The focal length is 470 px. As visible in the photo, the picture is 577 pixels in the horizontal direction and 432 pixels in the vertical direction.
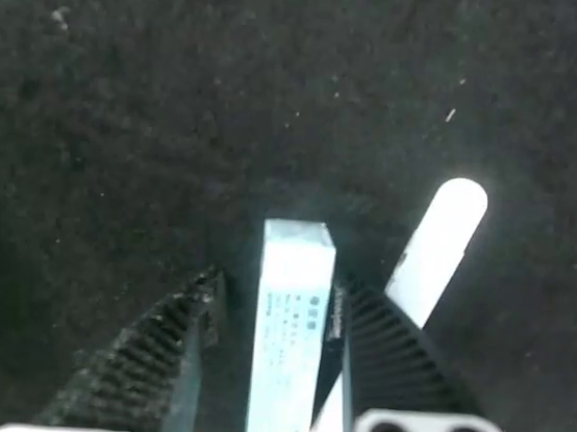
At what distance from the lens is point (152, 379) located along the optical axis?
9.0 cm

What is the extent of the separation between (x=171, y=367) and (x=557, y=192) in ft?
0.321

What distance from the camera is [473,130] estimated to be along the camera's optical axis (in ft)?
0.366

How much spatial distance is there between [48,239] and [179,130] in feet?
0.144

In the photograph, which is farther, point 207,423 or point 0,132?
point 207,423

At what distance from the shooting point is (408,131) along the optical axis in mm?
111

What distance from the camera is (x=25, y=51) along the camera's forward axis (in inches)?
3.99

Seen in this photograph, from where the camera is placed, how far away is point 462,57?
0.348 feet

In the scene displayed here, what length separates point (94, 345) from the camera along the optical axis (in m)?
0.126

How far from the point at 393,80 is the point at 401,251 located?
0.042 metres

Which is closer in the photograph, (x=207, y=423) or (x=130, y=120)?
(x=130, y=120)

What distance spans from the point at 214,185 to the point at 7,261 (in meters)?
0.057

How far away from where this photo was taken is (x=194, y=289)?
11.2 centimetres

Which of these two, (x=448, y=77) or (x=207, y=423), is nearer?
(x=448, y=77)

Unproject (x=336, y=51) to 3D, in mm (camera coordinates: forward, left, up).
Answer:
(105, -11, 36)

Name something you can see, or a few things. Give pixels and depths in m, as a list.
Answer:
- pale blue eraser (292, 341): 0.108 m
- white stick (438, 248): 0.118 m

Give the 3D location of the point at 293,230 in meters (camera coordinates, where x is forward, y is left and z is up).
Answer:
(0.110, -0.001, -0.003)

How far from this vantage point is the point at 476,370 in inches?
5.23
